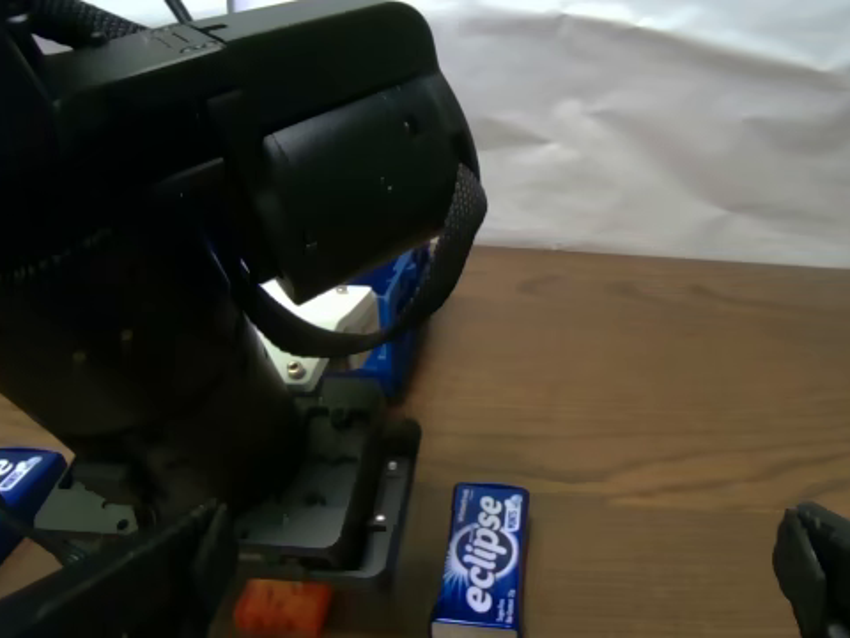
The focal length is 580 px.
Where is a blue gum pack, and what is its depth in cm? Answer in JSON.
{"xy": [484, 559], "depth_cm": 26.0}
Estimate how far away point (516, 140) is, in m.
0.557
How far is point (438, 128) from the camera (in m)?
0.145
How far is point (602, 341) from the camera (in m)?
0.469
